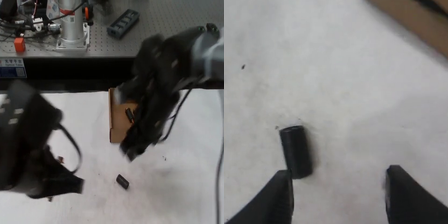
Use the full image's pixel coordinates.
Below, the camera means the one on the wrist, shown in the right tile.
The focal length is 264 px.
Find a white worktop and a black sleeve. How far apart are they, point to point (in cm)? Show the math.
White worktop: at (228, 52), depth: about 19.9 cm
Black sleeve: at (295, 150), depth: about 18.2 cm
Difference across the image: about 8.9 cm
Depth difference = 19.9 - 18.2 = 1.7 cm
Straight-line distance = sqrt(difference across the image^2 + depth difference^2) = sqrt(8.9^2 + 1.7^2) = 9.1 cm
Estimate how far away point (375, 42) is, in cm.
18.9
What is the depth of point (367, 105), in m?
0.19
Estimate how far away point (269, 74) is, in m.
0.20
